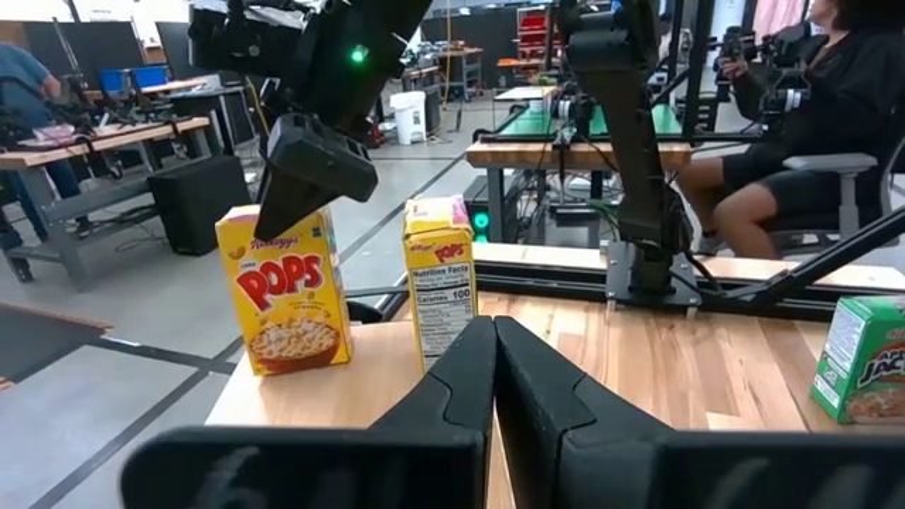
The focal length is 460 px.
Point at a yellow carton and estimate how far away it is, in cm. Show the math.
Position in the image: (284, 269)
Opposite edges: (234, 295), (339, 275)
Apparent span = sqrt((339 - 234)^2 + (295 - 275)^2) = 107 px
Physical span ≈ 7.4 cm
Distance = focal length * physical span / apparent span = 460 * 7.4 / 107 = 31.8 cm
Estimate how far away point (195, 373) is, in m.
2.015
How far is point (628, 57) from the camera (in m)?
0.422
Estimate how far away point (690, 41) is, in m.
1.481
